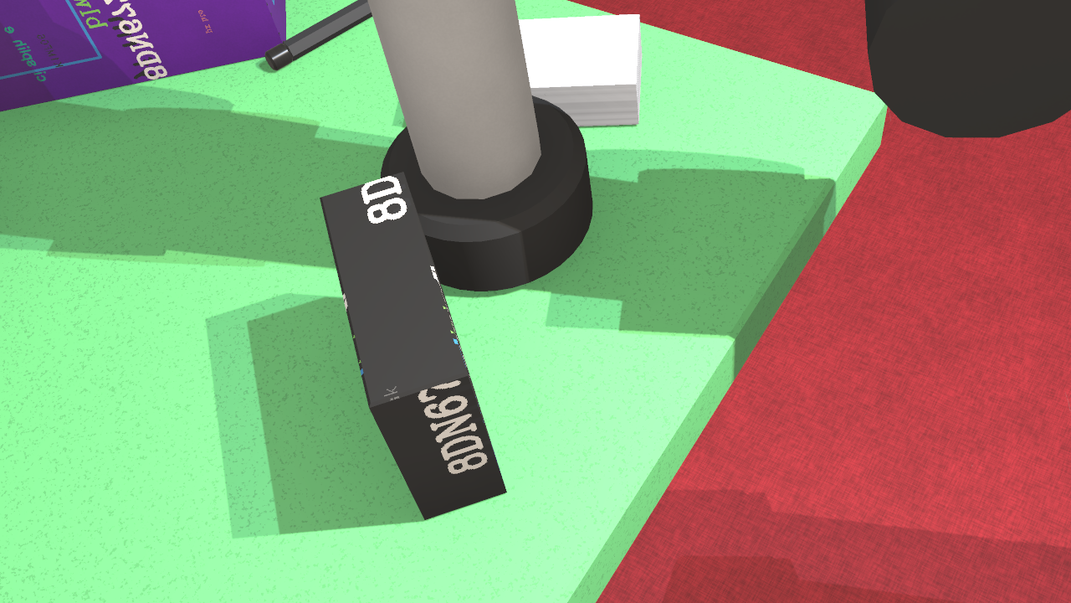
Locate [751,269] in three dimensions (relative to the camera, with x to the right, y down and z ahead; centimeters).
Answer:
(7.5, -1.1, 36.0)

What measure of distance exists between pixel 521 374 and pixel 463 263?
4.3cm

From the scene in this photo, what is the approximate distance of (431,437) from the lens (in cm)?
28.4

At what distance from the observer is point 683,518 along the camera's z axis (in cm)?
104.7

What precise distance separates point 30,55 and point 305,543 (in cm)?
26.7

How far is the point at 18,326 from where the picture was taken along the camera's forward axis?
389mm

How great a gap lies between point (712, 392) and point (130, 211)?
244mm

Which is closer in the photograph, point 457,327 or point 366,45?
point 457,327

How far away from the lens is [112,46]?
451 millimetres

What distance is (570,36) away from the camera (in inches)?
16.22

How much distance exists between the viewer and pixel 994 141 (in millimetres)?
1295

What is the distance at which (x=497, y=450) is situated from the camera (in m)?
0.330

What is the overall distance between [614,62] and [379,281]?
0.519 ft

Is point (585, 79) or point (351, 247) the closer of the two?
point (351, 247)

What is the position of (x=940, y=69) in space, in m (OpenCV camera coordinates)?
(0.096, -0.055, 0.245)

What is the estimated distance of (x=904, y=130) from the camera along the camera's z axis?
132.7 cm

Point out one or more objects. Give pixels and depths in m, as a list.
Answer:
- box (409, 347): 0.274 m

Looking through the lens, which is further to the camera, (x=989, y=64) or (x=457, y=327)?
(x=457, y=327)
